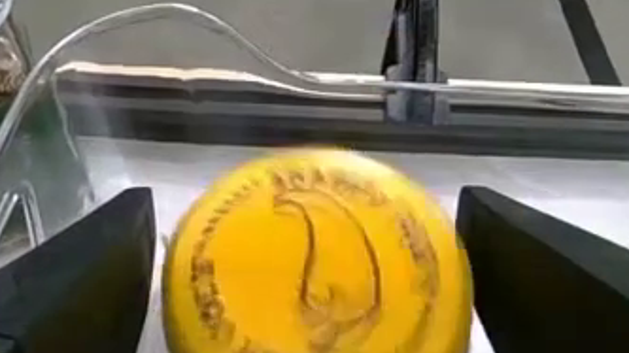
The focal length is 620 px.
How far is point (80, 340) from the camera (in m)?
0.073
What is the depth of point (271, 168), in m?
0.100
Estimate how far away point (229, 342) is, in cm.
8.2
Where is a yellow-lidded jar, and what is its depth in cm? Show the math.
Position in the image: (314, 295)
Endpoints: (163, 297), (471, 297)
Size in the image = 471 - 163 = 308 px
Real size: about 4.4 cm
Distance from the camera = focal length * real size / size in the image = 620 * 4.4 / 308 = 8.9 cm
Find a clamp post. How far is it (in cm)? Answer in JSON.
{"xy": [418, 31], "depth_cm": 24.5}
